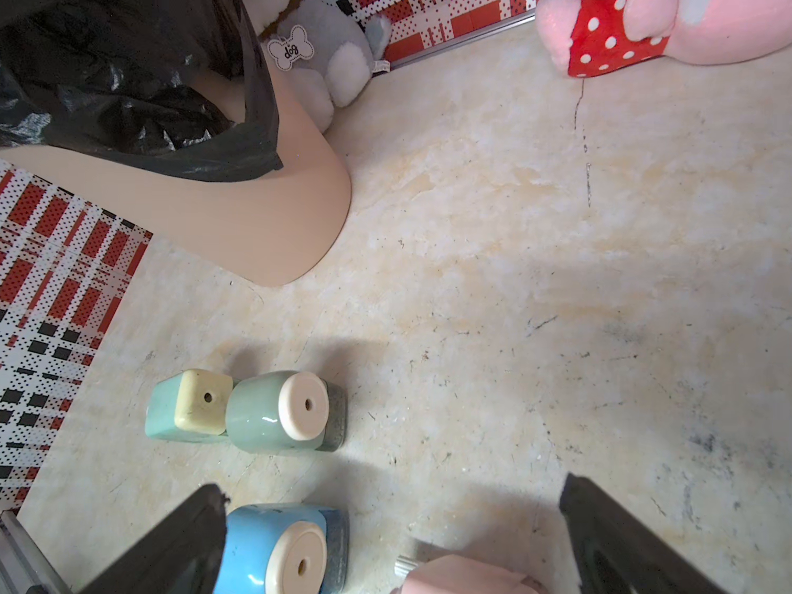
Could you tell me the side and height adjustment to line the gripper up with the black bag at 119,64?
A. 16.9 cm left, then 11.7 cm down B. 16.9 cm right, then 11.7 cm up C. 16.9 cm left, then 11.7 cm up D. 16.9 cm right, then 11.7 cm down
C
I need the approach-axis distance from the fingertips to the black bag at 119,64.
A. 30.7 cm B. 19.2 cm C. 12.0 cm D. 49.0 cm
B
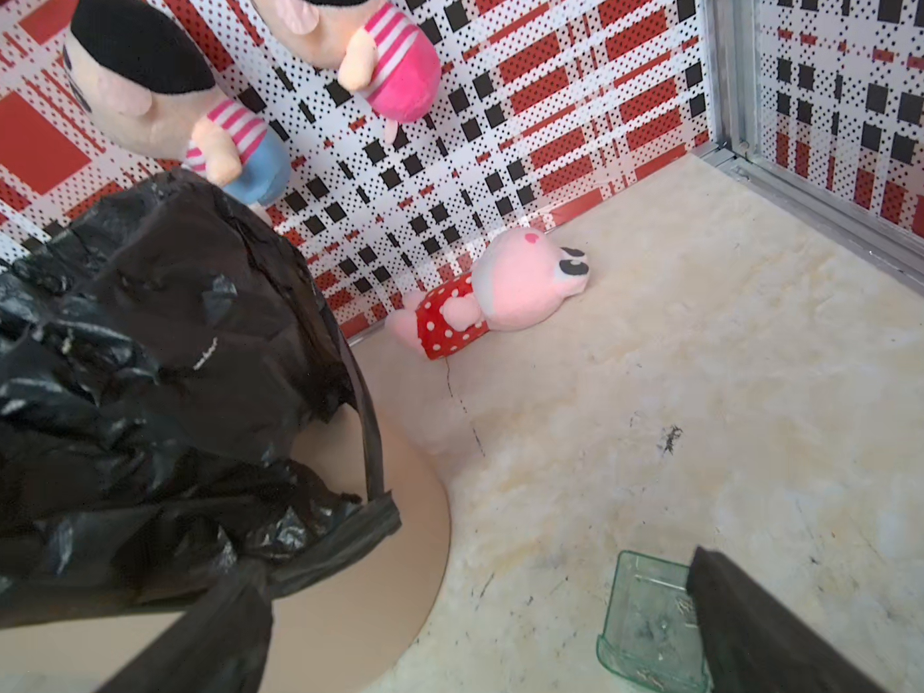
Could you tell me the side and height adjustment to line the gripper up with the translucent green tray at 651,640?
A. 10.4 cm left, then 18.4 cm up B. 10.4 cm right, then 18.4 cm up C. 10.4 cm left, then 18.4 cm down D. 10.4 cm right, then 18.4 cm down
D
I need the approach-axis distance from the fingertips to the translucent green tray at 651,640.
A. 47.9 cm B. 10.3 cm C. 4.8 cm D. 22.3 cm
B
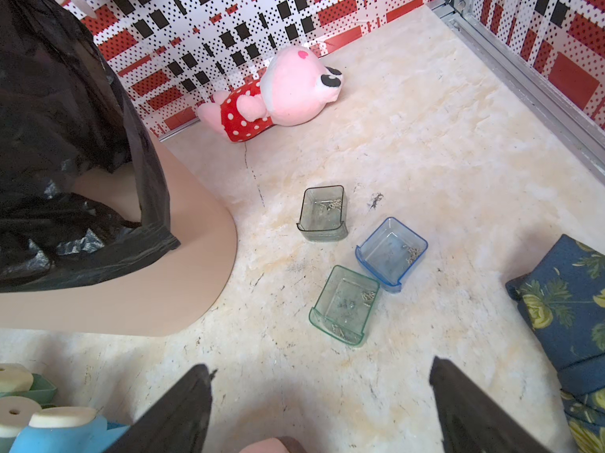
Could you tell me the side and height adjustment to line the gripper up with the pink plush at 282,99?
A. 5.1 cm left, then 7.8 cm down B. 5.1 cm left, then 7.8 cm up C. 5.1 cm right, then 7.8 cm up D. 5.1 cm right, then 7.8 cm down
B
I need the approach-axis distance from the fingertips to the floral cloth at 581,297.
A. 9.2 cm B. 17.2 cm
A
